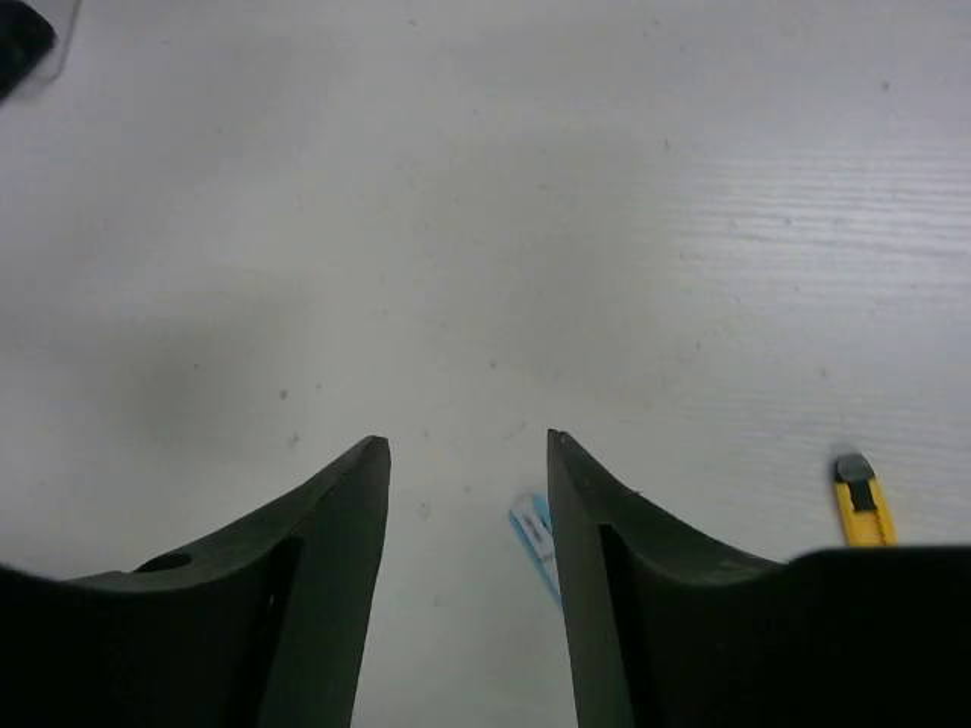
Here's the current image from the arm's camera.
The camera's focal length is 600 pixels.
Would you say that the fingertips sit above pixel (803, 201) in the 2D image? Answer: no
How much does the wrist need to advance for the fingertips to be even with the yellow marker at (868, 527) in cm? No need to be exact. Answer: 2
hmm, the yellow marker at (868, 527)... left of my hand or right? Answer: right
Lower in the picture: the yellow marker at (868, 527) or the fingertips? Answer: the yellow marker at (868, 527)
